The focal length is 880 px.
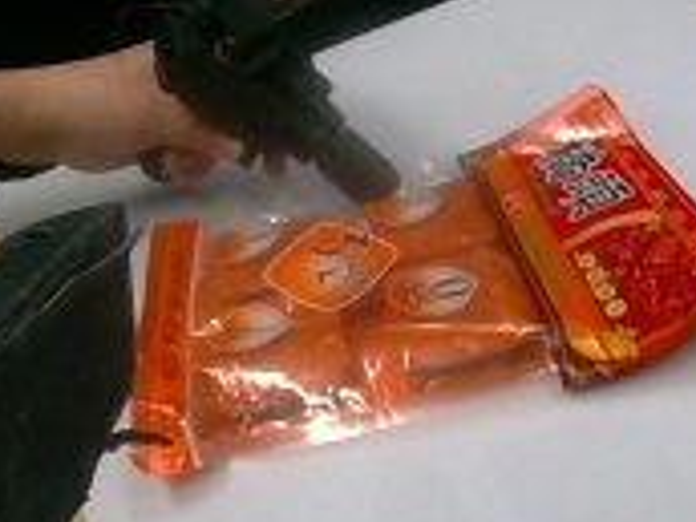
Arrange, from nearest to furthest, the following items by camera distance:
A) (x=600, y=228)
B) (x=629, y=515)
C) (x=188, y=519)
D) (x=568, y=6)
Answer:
(x=629, y=515) < (x=188, y=519) < (x=600, y=228) < (x=568, y=6)

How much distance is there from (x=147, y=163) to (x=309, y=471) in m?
0.222

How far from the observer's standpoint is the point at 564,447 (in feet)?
1.061

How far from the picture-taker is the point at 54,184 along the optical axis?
57.6 cm

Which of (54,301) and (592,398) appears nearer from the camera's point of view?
(54,301)

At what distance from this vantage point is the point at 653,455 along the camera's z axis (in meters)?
0.311

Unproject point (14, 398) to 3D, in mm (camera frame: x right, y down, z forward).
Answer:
(-26, 11, 70)

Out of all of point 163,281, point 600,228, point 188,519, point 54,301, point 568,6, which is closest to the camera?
point 54,301

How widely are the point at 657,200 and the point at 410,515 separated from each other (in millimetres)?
177

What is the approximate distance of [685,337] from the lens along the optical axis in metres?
0.347

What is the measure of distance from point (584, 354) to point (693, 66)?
0.891 ft

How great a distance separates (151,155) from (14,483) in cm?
42.7

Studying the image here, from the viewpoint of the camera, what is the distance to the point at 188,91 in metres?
0.431

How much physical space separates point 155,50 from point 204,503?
224 mm

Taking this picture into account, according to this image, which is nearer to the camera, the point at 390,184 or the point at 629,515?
the point at 629,515

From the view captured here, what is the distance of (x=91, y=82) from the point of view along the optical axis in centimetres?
46.0

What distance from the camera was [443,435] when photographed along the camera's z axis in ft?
1.119

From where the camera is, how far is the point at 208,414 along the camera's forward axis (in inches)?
14.43

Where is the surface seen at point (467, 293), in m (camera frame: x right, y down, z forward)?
(0.052, 0.014, 0.383)

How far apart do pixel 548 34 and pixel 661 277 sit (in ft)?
0.992

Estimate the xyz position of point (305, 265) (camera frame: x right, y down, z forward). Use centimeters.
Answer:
(-2.0, 0.2, 42.6)

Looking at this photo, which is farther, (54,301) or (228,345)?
(228,345)

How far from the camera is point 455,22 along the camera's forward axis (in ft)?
2.158
